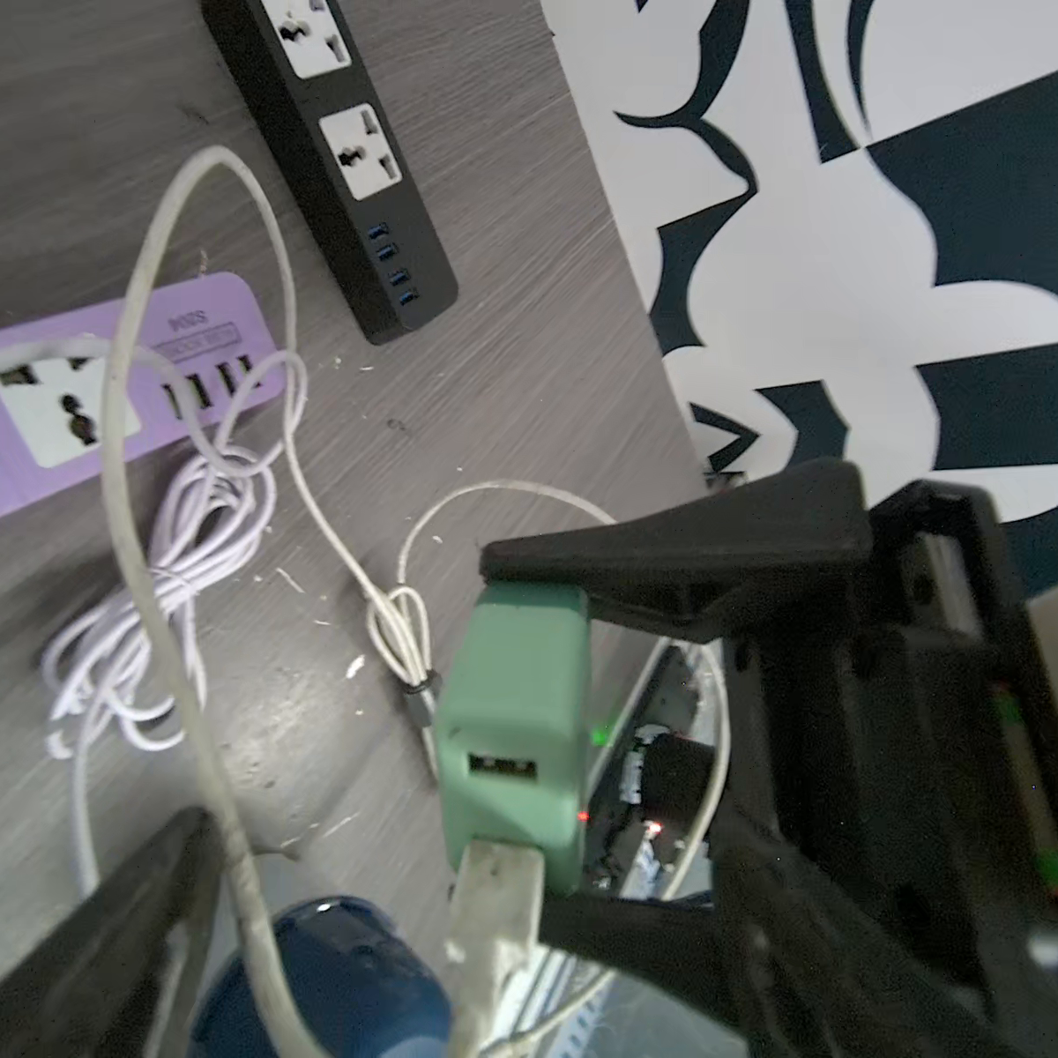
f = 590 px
* **the sage-green block-shaped plug adapter located at (504, 660) distance from the grubby white USB plug located at (493, 892):** 1.3 inches
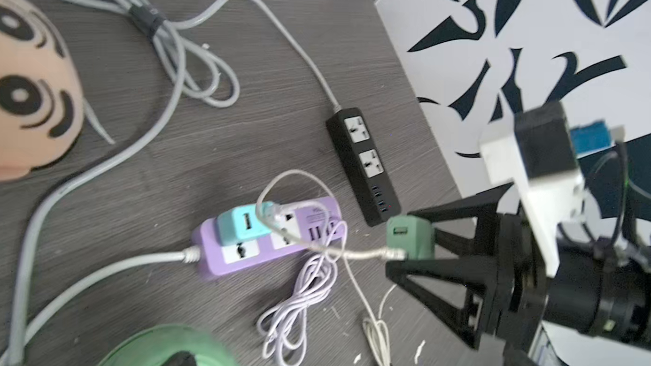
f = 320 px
* **the black power strip located at (366, 165) distance from the green plug adapter located at (410, 235):** 8.4 inches
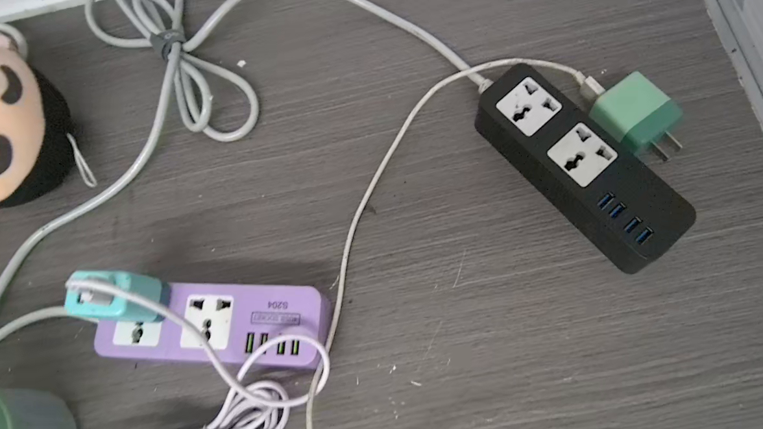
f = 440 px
* **the green adapter located at (636, 111) distance from the black power strip located at (588, 165):** 2.2 inches
